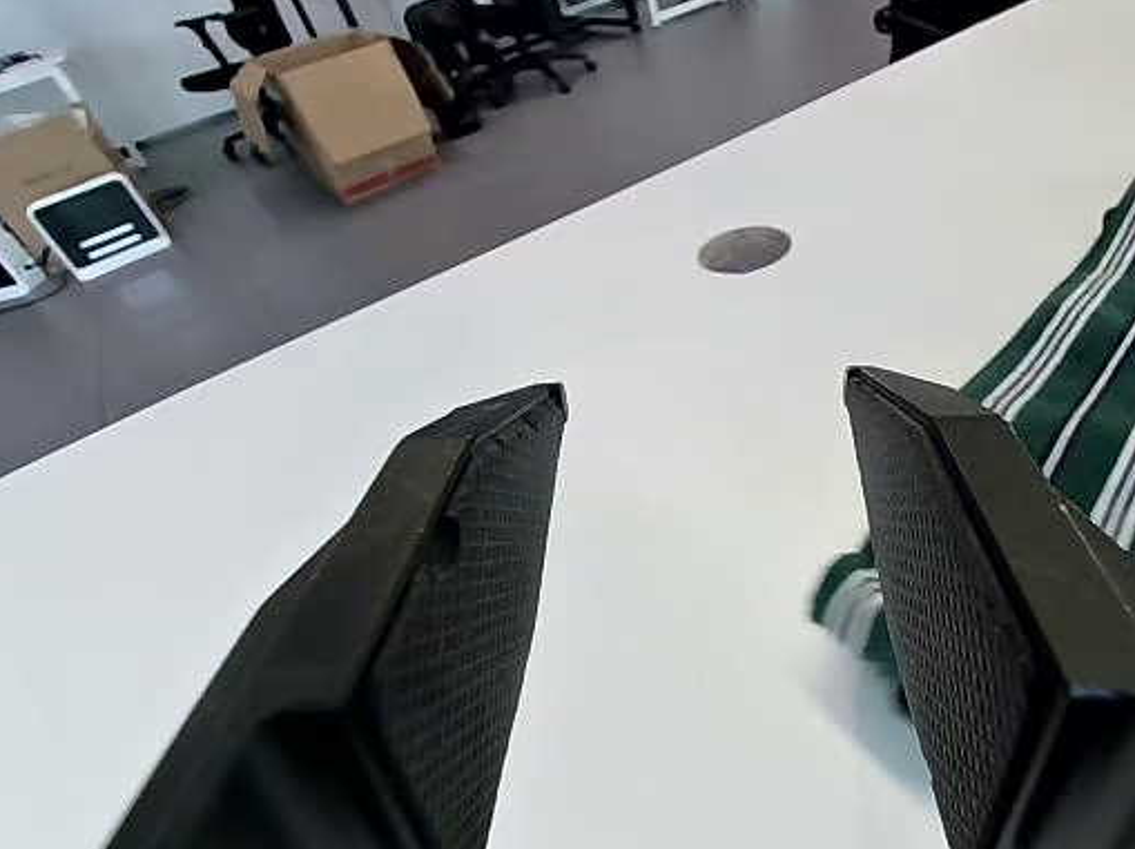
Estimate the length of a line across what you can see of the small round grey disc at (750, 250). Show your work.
Real span ≈ 5.6 cm
Edges: (699, 250), (788, 250)
Apparent span = 788 − 699 = 89 px
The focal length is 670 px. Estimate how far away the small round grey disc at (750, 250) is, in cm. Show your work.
Distance from the camera = focal length × real span / apparent span = 670 × 5.6 / 89 = 42.2 cm
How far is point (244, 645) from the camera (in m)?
0.055
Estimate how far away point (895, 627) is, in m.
0.083
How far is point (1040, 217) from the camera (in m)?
0.368
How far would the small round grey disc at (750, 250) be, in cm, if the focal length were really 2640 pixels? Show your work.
Distance from the camera = focal length × real span / apparent span = 2640 × 5.6 / 89 = 166.1 cm
